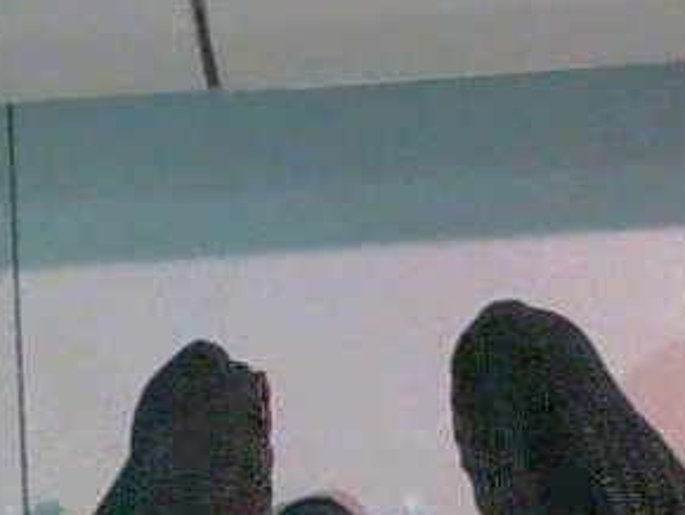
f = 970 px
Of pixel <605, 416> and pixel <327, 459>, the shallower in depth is pixel <605, 416>.
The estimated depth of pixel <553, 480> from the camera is 7.5 centimetres.
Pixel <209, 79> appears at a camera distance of 57.7 centimetres.
